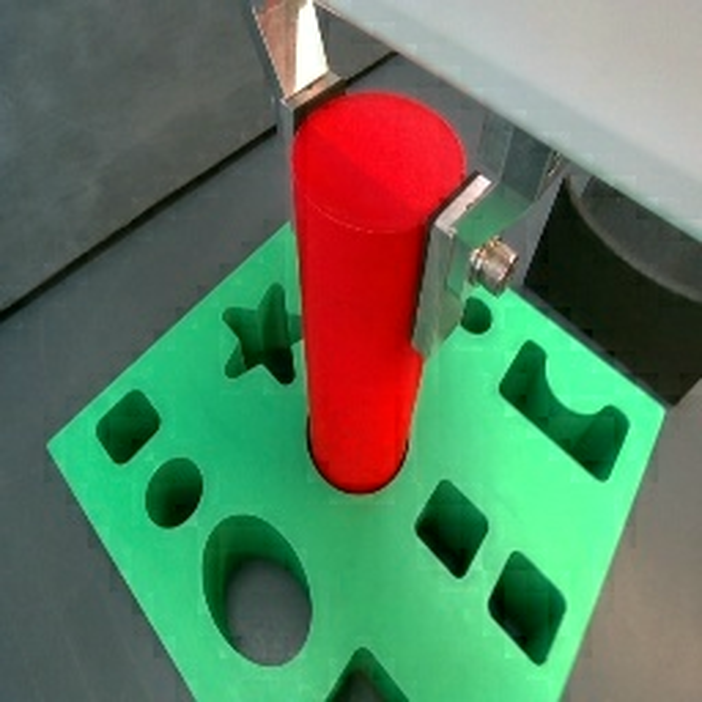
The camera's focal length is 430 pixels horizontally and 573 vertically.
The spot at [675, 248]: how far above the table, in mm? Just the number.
19
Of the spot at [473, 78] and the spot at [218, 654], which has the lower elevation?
spot at [218, 654]
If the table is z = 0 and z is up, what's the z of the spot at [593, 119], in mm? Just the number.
206
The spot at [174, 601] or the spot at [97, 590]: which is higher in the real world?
spot at [174, 601]
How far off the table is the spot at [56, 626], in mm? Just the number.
0
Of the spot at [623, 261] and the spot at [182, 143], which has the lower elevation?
spot at [182, 143]
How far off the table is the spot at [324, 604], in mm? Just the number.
48
